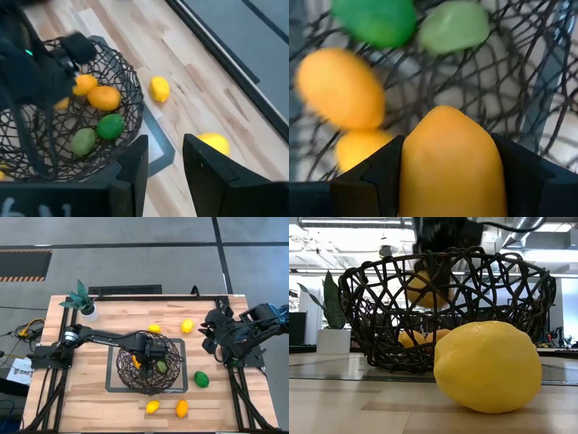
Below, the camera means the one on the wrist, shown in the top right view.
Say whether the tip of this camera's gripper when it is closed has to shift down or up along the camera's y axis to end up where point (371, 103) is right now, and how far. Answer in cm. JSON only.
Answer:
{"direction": "up", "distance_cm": 2.4}

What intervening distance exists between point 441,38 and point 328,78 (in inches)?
3.60

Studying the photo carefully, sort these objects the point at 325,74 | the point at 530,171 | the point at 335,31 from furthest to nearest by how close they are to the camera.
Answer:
the point at 335,31
the point at 325,74
the point at 530,171

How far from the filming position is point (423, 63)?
199 mm

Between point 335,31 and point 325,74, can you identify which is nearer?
point 325,74

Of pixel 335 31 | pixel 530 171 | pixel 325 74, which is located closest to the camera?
pixel 530 171

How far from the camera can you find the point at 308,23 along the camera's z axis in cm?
19.1

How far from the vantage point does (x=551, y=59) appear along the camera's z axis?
0.21 meters

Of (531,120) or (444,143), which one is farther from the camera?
(531,120)

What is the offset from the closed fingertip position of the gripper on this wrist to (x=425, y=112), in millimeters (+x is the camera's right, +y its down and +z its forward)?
(-15, -16, 100)

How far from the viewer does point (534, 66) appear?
0.21 m

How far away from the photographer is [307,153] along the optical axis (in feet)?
0.71

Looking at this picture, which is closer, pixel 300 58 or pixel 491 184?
pixel 491 184

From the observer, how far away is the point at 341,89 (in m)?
0.15

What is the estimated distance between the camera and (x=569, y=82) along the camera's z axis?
21.6 centimetres

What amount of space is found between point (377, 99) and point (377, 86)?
0.42 inches

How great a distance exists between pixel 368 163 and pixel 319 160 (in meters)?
0.19

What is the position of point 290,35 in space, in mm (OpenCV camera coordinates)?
(-145, -74, 192)

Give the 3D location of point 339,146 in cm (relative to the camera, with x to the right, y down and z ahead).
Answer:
(-8.5, 3.4, 17.3)

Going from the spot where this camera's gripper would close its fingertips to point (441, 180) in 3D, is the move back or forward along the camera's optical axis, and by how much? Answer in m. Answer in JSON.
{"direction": "back", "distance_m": 0.031}

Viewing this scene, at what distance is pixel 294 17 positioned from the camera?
0.19 meters

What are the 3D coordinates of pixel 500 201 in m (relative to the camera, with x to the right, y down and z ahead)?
(0.027, 0.039, 0.081)

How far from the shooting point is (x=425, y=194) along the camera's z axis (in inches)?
3.08

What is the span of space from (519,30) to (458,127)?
0.16 m

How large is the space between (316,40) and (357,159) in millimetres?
128

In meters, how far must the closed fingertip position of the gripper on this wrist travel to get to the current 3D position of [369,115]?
0.08

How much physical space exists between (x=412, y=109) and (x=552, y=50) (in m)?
0.16
